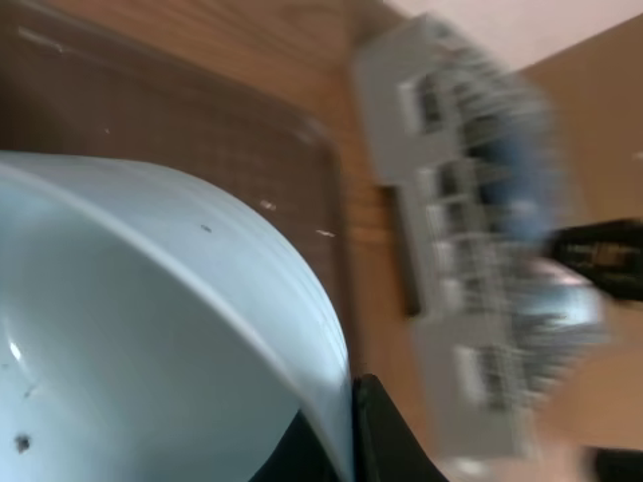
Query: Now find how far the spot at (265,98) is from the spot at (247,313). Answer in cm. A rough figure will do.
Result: Close to 34 centimetres.
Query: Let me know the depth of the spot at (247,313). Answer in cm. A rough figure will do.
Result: Somewhere near 7 centimetres.
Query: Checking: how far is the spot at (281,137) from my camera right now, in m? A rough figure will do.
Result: I'd estimate 0.39 metres.
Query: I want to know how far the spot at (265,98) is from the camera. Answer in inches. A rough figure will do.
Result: Maybe 15 inches.
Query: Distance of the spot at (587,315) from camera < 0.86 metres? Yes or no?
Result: Yes
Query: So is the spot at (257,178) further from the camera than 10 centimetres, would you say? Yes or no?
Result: Yes
